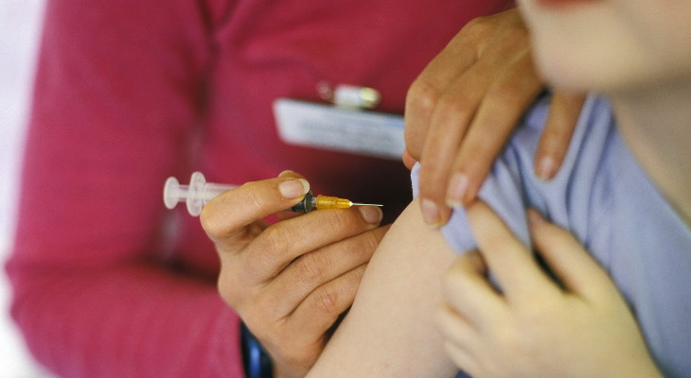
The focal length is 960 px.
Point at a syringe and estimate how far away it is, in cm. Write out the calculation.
Position in the image: (212, 189)
Endpoints: (163, 191), (377, 204)
Size in pixels = √((377 - 163)² + (204 - 191)²) = 214 px
Real size ≈ 12.0 cm
Depth = focal length × real size / size in pixels = 960 × 12.0 / 214 = 53.8 cm
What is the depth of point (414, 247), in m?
0.446
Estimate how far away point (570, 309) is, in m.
0.397
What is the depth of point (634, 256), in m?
0.417
